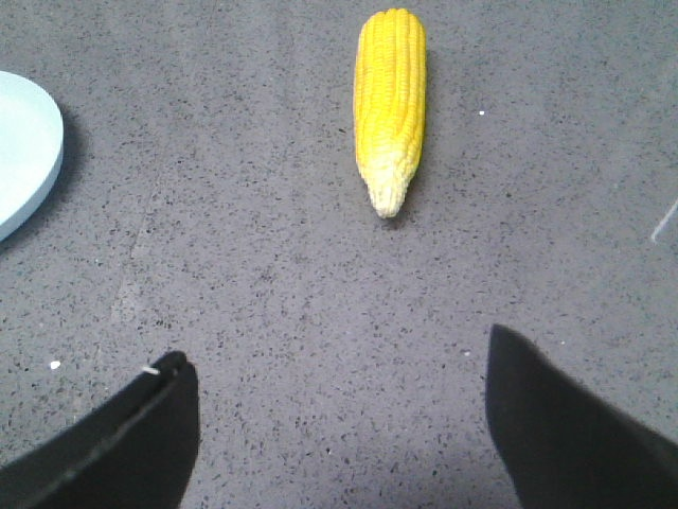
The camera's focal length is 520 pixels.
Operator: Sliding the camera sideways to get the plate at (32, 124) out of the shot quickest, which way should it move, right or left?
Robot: right
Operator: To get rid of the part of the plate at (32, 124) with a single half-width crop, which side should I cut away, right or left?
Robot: left
